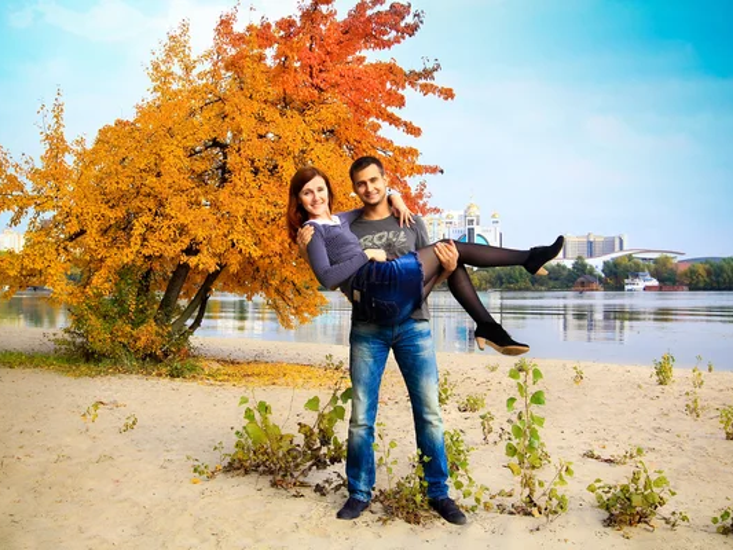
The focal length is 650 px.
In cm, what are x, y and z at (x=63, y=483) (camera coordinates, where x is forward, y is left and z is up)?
(456, 209, -144)

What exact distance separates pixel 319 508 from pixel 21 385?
235 inches

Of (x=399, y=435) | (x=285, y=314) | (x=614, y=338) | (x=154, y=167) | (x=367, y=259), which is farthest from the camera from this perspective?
(x=614, y=338)

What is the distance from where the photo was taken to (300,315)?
11.5 m

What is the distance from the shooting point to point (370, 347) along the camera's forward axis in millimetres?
3905

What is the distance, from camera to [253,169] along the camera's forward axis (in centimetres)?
1016

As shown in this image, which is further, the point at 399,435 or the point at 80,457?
the point at 399,435

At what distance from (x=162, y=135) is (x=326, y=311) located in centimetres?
2657

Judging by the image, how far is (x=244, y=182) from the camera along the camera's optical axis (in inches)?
382

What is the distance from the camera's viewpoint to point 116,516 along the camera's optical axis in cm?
400

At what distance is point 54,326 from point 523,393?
2202cm

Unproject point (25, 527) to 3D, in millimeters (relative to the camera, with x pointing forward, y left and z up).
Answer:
(3820, 1974, -1461)

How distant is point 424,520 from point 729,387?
7.80 m

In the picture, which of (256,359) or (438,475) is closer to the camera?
(438,475)

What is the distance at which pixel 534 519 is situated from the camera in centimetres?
401

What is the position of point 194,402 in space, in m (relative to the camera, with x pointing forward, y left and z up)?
(7.75, 2.03, -1.50)

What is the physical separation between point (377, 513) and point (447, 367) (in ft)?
27.7

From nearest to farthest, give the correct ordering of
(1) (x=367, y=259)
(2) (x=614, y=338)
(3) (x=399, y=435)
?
(1) (x=367, y=259), (3) (x=399, y=435), (2) (x=614, y=338)

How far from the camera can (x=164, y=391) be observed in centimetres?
840

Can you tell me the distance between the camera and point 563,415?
25.2 feet

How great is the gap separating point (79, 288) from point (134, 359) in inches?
54.2

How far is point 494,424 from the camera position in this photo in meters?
7.00

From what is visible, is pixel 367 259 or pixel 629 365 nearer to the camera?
pixel 367 259
